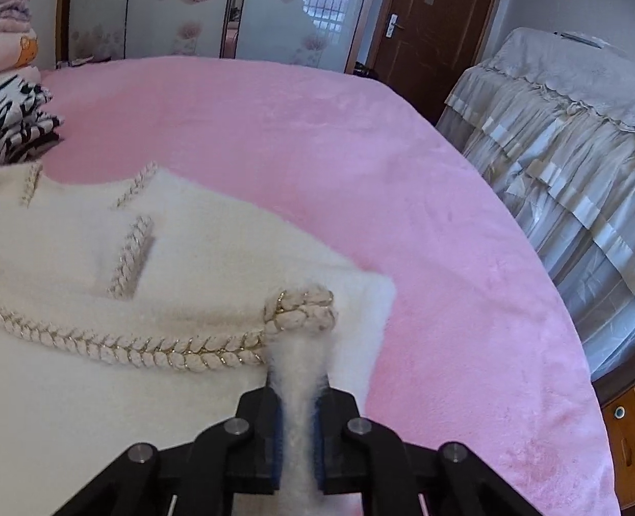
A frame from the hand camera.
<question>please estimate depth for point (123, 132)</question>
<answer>15.8 inches</answer>
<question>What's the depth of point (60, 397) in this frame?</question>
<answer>5.1 inches</answer>
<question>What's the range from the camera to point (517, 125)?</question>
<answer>36.7 inches</answer>
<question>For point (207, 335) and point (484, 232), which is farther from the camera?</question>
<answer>point (484, 232)</answer>
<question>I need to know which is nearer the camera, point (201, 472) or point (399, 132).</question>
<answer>point (201, 472)</answer>
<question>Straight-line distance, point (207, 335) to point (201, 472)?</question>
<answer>5.3 inches</answer>
